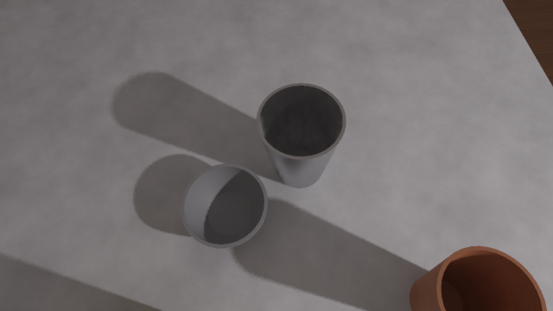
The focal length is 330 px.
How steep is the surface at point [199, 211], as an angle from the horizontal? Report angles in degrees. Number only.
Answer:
58
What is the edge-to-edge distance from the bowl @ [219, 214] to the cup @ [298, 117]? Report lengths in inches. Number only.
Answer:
0.8
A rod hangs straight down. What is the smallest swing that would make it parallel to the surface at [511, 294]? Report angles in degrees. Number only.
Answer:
7
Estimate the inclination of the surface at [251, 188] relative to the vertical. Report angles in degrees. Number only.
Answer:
30
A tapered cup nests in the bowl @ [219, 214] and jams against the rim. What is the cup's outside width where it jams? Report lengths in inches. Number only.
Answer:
3.2
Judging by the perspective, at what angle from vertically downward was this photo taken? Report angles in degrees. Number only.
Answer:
26
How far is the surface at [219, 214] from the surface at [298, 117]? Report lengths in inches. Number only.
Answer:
5.4
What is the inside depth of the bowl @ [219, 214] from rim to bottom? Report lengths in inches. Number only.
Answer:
1.3
